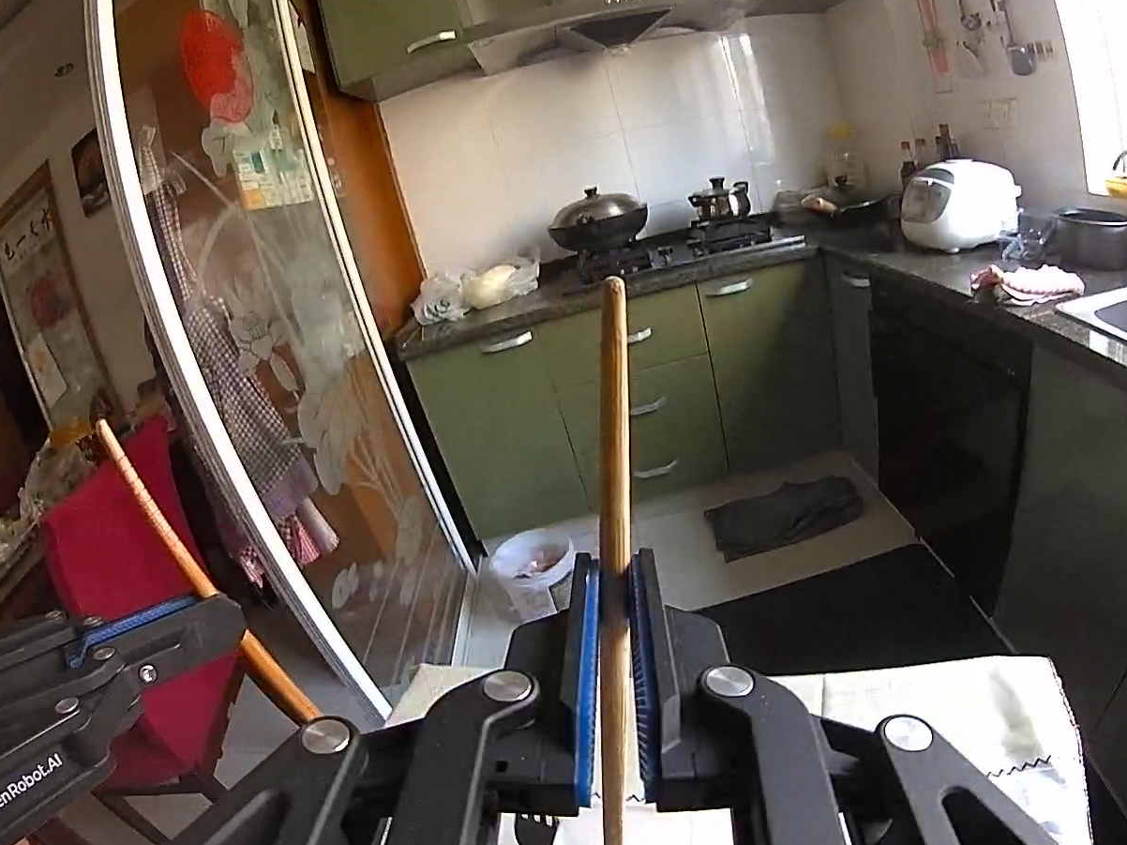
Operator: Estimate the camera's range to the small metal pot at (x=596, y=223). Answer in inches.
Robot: 66.0
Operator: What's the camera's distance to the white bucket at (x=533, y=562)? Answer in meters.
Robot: 1.681
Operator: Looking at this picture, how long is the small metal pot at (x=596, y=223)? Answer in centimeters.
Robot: 26.7
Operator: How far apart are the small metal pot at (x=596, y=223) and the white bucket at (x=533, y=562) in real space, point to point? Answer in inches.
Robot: 40.7
